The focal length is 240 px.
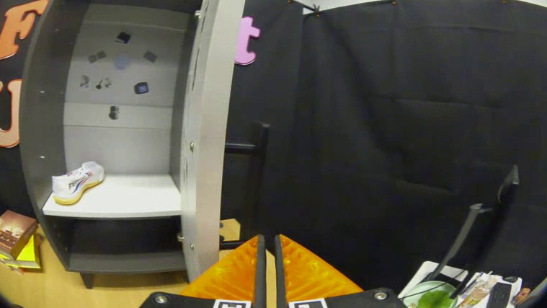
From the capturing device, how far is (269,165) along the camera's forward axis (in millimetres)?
1082

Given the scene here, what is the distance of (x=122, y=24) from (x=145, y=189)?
550 mm

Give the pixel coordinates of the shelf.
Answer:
(127, 200)

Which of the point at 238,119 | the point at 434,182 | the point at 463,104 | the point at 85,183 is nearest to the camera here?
the point at 85,183

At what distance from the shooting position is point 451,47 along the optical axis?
0.593 m

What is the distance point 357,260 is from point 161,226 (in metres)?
0.825

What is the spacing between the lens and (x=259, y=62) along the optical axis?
0.932 metres

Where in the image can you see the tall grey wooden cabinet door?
(210, 110)

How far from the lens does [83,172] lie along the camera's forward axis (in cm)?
39.2

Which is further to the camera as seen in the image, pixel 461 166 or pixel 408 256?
pixel 408 256

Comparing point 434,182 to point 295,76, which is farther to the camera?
point 295,76

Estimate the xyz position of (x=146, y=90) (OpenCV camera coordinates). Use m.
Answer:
(-0.370, -0.207, 0.594)

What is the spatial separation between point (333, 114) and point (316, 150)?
0.660 feet

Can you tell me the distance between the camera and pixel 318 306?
66 millimetres

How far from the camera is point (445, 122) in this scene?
0.666 meters

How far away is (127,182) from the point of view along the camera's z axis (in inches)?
20.65

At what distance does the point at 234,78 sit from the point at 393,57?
2.123ft

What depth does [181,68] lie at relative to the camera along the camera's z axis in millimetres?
591

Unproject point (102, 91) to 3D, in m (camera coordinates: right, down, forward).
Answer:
(-0.482, -0.194, 0.516)
